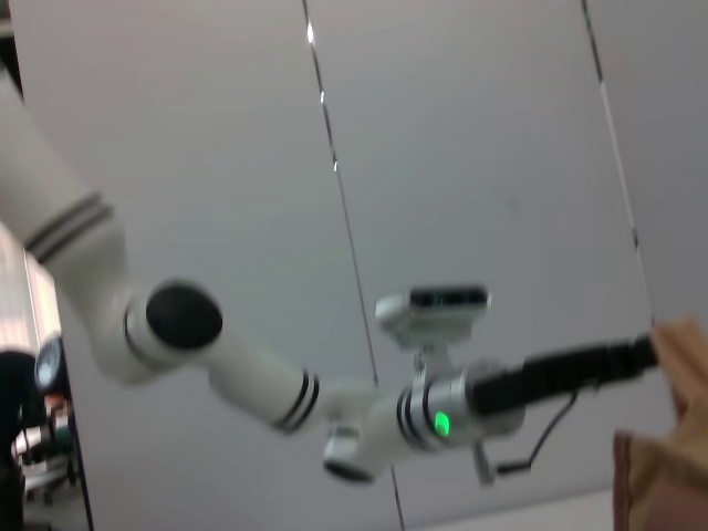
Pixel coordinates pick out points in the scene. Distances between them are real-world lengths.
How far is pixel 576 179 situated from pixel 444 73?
0.241m

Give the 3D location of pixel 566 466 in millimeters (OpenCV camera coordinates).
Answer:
(283, 275, 930)

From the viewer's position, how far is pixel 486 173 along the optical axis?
945 millimetres

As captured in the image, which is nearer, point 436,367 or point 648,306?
point 436,367

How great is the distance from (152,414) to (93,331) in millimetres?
407

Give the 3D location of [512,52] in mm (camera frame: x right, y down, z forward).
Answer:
(215, -306, 960)

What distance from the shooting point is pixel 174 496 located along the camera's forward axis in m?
0.882

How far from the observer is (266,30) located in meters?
0.923

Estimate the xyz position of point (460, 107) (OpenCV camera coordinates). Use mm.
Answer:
(140, -225, 947)

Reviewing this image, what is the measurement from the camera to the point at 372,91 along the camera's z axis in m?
0.935

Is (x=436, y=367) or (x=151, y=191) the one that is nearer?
(x=436, y=367)

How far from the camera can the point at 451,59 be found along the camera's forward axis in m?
0.950

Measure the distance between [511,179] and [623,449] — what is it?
25.95 inches

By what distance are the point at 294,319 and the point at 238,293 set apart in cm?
8.3

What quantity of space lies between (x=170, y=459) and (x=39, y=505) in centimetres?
436.2

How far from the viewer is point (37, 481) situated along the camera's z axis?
477.6 cm

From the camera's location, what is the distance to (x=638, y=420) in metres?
0.944

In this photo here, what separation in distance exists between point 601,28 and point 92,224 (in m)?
0.775

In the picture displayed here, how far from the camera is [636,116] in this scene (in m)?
0.940

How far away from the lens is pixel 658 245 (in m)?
0.942
